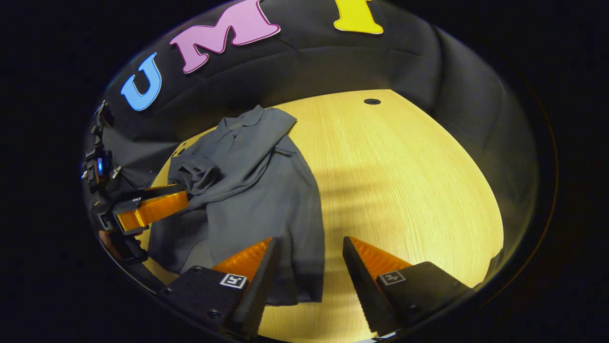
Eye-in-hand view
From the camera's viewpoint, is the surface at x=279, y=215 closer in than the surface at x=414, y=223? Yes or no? no
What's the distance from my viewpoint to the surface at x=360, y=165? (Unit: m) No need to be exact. 0.25 m
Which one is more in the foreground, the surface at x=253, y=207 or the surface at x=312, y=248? the surface at x=312, y=248
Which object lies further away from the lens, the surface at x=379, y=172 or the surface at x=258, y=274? the surface at x=379, y=172
